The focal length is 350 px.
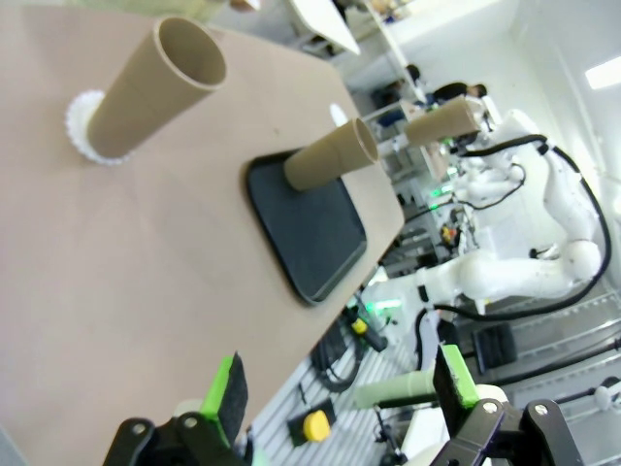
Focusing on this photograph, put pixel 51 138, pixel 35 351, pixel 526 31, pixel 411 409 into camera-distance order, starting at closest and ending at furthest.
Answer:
pixel 35 351
pixel 51 138
pixel 411 409
pixel 526 31

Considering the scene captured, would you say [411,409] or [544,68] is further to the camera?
[544,68]

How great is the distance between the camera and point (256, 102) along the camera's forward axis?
63.5 cm

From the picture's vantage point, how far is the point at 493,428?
7.6 centimetres

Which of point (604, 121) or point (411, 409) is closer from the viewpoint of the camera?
point (411, 409)

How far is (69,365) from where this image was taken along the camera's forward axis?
0.805 ft

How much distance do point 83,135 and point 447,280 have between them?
3.185 ft

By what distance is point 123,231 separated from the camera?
338 millimetres

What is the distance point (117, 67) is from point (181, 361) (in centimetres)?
37.9

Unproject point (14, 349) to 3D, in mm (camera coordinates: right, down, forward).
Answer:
(-244, 91, 207)

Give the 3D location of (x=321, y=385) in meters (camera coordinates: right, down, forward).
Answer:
(0.027, 0.340, 0.768)

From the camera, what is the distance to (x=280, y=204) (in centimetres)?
59.5

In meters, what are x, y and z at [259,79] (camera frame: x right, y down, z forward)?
(-0.104, -0.327, 0.672)

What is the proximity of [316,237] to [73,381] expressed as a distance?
486mm

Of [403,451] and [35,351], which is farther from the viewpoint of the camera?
[403,451]

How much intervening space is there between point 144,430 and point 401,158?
9.014ft

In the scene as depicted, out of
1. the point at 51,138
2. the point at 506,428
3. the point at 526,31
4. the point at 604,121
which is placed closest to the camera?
the point at 506,428

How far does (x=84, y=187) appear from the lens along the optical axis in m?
0.310

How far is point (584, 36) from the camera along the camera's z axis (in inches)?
98.61

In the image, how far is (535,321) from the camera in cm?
404.1

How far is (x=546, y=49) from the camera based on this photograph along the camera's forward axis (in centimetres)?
334.8

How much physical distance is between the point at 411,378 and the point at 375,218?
42.6cm

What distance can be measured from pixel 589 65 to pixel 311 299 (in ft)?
14.015
